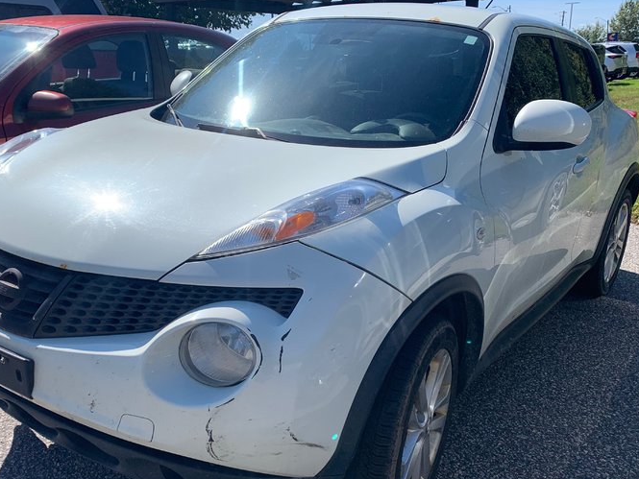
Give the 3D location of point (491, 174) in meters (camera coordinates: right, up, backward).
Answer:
(0.64, 0.24, -2.70)

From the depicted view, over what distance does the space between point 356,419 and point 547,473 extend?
3.99ft

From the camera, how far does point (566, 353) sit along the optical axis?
3923 mm

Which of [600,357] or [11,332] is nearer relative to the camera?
[11,332]

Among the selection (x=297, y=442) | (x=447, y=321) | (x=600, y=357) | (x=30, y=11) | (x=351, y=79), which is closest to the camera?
(x=297, y=442)

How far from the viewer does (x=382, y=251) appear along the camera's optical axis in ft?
6.71

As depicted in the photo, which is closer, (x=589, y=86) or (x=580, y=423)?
(x=580, y=423)

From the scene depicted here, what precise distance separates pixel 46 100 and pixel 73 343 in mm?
2618

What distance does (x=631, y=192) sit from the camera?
4.91 m

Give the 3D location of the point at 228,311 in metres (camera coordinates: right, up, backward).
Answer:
(-0.24, -0.19, -1.85)

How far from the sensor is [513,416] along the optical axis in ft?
10.6

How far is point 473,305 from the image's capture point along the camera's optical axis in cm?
257

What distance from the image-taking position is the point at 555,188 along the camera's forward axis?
325 centimetres

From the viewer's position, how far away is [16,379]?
2.03 meters

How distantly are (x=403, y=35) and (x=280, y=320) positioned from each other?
183 centimetres

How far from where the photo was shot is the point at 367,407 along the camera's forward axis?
198cm

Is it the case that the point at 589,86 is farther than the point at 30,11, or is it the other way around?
the point at 30,11

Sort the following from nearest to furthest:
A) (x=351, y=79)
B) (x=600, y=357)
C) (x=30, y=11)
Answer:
(x=351, y=79), (x=600, y=357), (x=30, y=11)

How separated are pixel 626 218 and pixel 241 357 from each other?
152 inches

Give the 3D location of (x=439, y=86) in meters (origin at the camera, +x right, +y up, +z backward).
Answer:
(0.48, 0.62, -2.92)

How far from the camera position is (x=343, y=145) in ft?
8.61

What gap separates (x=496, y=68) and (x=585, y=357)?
5.81ft

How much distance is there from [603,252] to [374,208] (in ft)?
9.16
